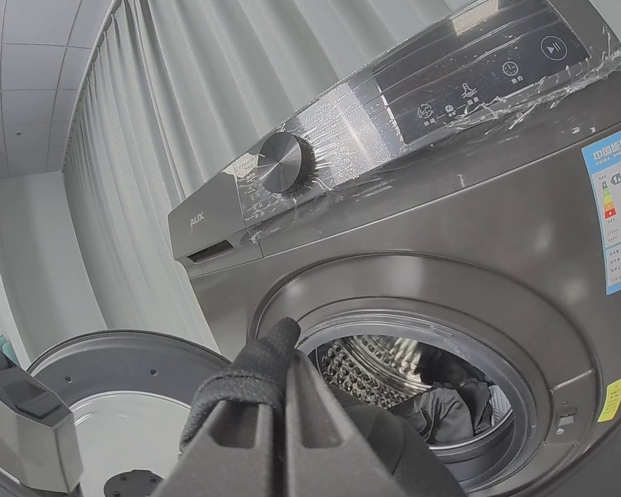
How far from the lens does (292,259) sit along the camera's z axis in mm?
278

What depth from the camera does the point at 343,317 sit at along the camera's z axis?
276 millimetres

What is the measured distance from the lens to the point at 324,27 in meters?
0.647

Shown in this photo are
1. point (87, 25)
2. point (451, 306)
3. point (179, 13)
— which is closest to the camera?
point (451, 306)

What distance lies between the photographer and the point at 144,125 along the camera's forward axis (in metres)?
1.208

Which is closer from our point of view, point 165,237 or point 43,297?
point 165,237

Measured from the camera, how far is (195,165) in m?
1.095

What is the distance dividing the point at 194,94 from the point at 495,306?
1263 mm

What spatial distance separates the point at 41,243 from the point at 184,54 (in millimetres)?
3483

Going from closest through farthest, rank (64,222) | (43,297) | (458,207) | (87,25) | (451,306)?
(458,207) → (451,306) → (87,25) → (43,297) → (64,222)

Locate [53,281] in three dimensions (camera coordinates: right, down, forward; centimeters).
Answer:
(-335.6, 56.9, 240.2)

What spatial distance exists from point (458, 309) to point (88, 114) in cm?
317.5

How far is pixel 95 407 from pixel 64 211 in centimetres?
406.8

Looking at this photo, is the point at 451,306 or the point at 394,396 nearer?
the point at 451,306

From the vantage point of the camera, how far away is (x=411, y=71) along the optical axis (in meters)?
0.163

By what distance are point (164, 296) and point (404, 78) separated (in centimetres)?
179.8

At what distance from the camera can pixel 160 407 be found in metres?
0.303

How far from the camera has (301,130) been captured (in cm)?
22.9

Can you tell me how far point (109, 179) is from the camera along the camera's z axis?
1.680 meters

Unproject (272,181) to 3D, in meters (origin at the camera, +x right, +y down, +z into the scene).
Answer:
(-0.036, -0.064, 0.239)

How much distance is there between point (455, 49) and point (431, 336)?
237 millimetres

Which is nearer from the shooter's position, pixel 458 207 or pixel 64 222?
pixel 458 207

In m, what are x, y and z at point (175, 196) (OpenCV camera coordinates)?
(-0.690, -0.257, 1.187)
